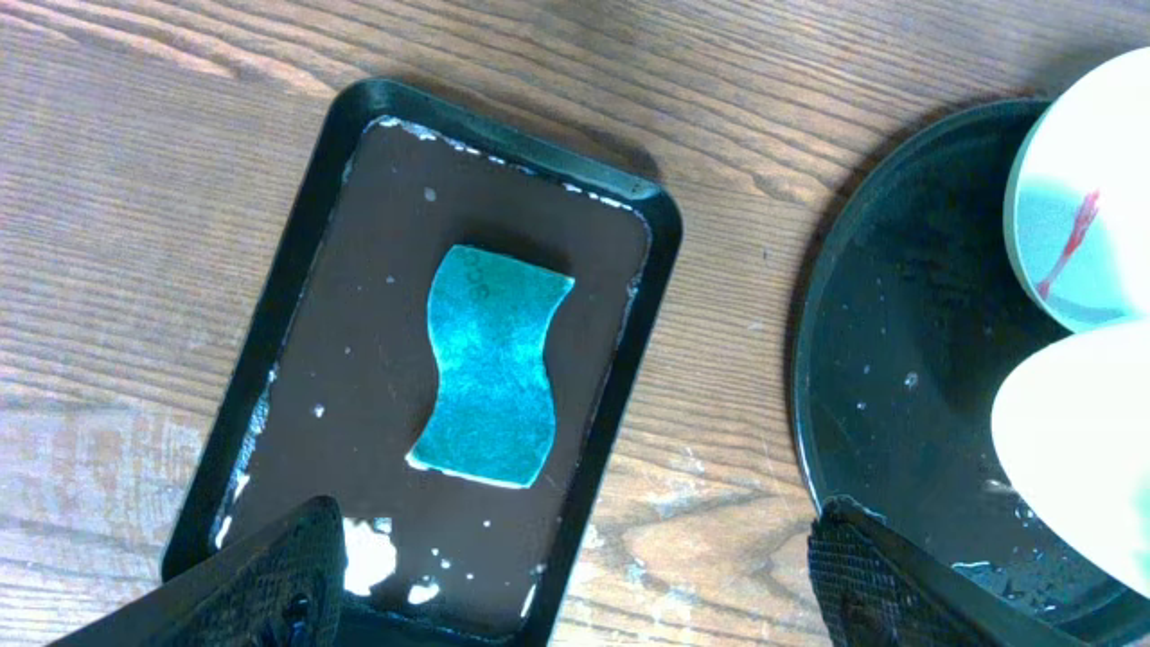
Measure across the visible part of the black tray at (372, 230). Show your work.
True size ≈ 19.4 cm
Edge pixels: (253, 321), (608, 452)
Size in the image = √((608 − 253)² + (452 − 321)²) = 378 px
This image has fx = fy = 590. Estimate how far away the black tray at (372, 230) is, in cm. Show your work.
Distance from the camera = focal length × true size ÷ size in the image = 590 × 19.4 ÷ 378 = 30.3 cm
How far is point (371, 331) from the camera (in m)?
0.32
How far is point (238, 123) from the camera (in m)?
0.31
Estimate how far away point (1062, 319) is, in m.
0.38
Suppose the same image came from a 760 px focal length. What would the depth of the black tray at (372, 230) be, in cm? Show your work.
Distance from the camera = focal length × true size ÷ size in the image = 760 × 19.4 ÷ 378 = 39.0 cm
